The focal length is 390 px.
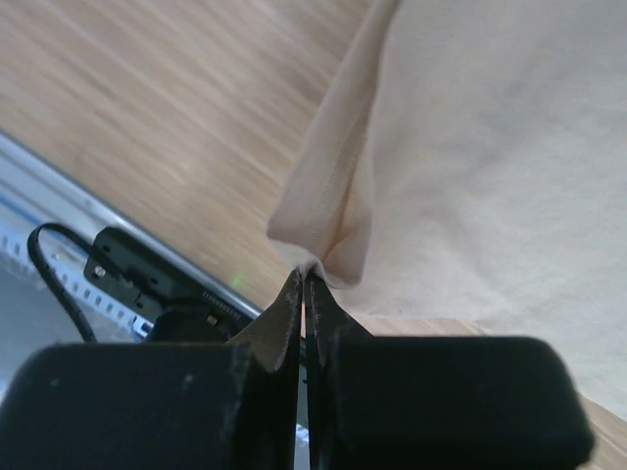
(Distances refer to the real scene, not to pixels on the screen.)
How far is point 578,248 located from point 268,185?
0.16 metres

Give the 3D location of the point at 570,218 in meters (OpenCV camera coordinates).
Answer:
(0.119, -0.009, 0.177)

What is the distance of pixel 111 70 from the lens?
199mm

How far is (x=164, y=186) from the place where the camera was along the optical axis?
0.776ft

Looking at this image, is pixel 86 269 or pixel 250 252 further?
pixel 86 269

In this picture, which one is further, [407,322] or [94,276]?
[94,276]

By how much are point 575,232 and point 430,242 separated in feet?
0.22

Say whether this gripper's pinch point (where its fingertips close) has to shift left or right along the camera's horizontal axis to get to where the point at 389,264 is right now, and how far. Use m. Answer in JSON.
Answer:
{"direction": "right", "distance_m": 0.046}

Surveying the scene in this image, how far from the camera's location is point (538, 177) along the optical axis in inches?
6.69

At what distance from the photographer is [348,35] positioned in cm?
15.8

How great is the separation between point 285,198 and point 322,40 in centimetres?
8.2

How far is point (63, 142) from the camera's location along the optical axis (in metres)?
0.24

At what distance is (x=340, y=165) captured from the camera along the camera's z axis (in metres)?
0.19

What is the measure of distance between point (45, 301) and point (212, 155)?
0.898 feet

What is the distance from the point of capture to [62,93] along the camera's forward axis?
216 millimetres

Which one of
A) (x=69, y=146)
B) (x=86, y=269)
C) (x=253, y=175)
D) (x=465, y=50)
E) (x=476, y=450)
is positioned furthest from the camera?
(x=86, y=269)

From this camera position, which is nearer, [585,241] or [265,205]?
[585,241]

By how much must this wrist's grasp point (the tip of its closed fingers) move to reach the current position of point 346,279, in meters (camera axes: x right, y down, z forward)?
(0.022, 0.007, 0.077)

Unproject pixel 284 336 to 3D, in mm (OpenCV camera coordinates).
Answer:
(-7, 23, 89)

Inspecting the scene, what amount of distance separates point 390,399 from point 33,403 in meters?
0.03

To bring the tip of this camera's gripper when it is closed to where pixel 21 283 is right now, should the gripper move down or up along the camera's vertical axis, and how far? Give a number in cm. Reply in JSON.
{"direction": "down", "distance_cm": 2.5}

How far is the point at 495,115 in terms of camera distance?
0.16 m

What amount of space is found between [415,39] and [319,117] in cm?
5.3

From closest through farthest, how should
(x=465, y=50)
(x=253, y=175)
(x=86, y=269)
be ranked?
(x=465, y=50) < (x=253, y=175) < (x=86, y=269)

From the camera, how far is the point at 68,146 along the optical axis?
23.9 centimetres

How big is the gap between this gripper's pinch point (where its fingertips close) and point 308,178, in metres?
0.07

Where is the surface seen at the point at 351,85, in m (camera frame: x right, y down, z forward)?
(0.016, -0.067, 0.169)
